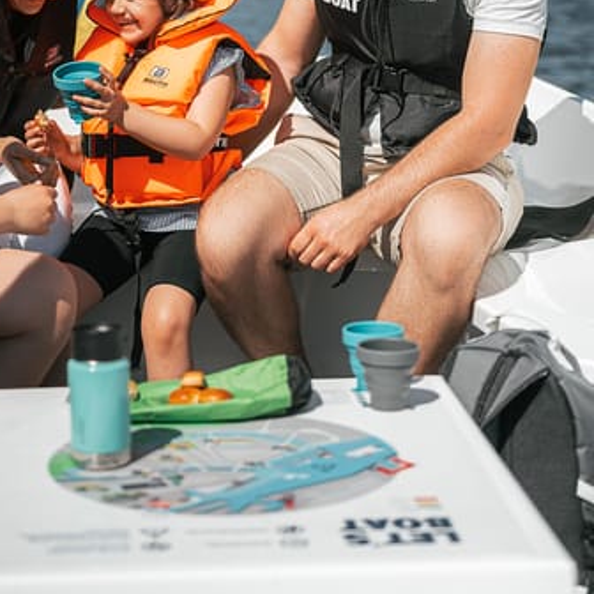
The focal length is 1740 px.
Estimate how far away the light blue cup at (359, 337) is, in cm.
254.3
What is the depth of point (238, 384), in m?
2.383
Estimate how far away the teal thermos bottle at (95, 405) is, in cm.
218.4
